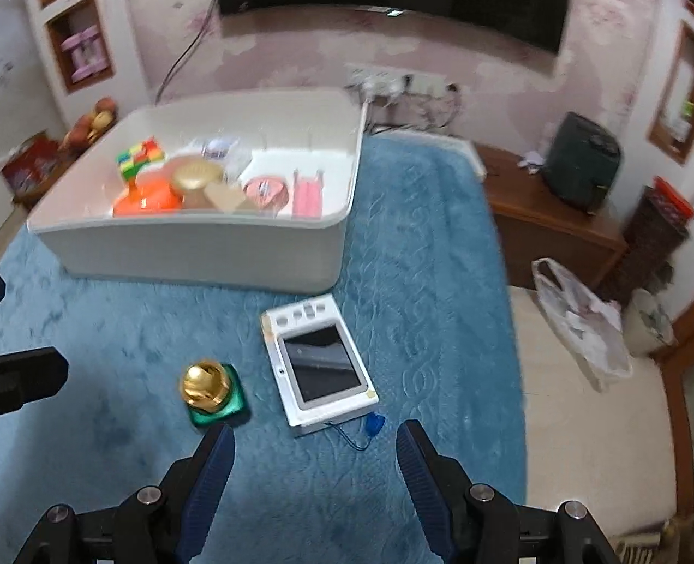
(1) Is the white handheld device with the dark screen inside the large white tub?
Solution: No, the device is lying outside the tub.
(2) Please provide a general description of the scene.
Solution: A large white tub holding assorted colourful items rests on a blue textured cover, with a white device with a screen and a green object with a shiny gold top in front of it. Black gripper fingers are visible at the bottom of the view. The background shows a patterned pink wall, a brown wooden surface and a pale floor with a white plastic bag.
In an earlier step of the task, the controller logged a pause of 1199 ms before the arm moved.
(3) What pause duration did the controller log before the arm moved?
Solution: The controller logged a pause of 1199 ms.
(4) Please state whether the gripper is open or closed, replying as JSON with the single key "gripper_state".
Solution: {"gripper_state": "open"}
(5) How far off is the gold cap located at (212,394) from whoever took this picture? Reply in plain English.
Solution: The estimated depth of the gold cap located at (212,394) from the camera is 17.2 cm.
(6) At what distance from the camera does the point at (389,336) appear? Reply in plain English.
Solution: The point at (389,336) has a depth from the camera of 24.8 cm.
